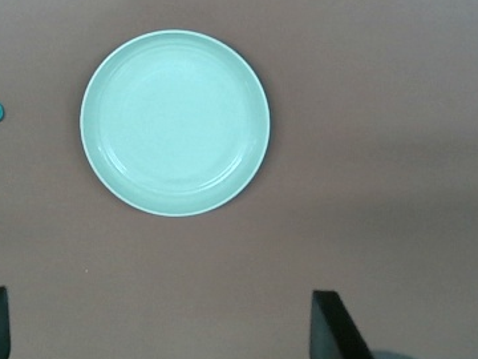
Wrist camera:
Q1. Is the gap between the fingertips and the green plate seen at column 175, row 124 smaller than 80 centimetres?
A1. Yep

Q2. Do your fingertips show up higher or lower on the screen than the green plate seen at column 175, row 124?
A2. Lower

